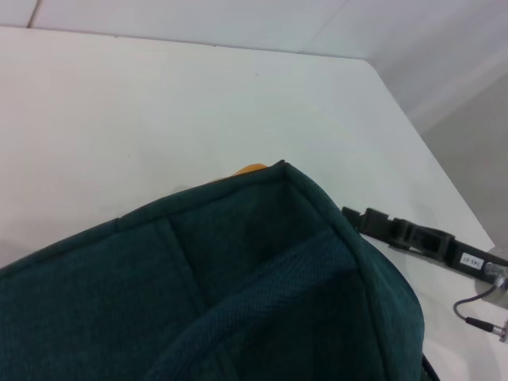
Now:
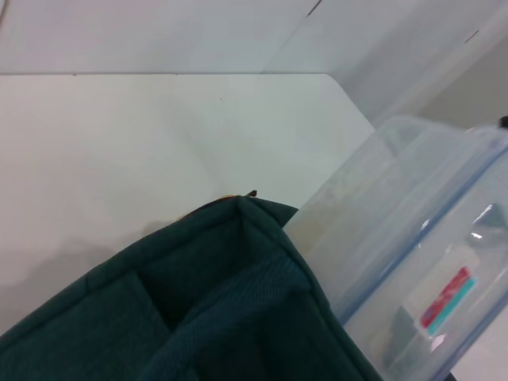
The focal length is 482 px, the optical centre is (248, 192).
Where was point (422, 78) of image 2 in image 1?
[462, 74]
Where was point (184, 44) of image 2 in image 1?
[225, 14]
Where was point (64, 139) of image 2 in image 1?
[103, 96]
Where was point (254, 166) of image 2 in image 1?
[283, 142]
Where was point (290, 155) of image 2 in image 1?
[320, 135]
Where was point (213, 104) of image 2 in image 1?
[249, 78]
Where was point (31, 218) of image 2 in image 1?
[67, 167]
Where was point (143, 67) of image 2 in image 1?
[183, 34]
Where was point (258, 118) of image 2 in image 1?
[291, 96]
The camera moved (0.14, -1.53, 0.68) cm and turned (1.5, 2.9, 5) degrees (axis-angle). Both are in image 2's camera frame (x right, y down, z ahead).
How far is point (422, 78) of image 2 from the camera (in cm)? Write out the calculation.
Match in image 1: (462, 74)
Lens distortion: small
Without the rotation = (462, 74) rotated by (-1.5, -2.9, -5) degrees = (422, 73)
Parallax in y = 73 - 78 = -5 px, too small to triangulate
Estimated depth ≈ 127.1 cm
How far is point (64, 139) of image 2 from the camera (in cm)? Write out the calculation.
Match in image 1: (103, 96)
Lens distortion: small
Without the rotation = (103, 96) rotated by (-1.5, -2.9, -5) degrees = (69, 122)
Parallax in y = 122 - 139 = -17 px
Pixels from centre = 122 - 192 = -70 px
Depth = (focal length * move down - pixels from centre * move ahead) / parallax = (482 * (-1.53) - (-70) * 0.68) / (-17) = (-737.46 - (-47.6)) / (-17) = -689.86 / (-17) = 40.6 cm
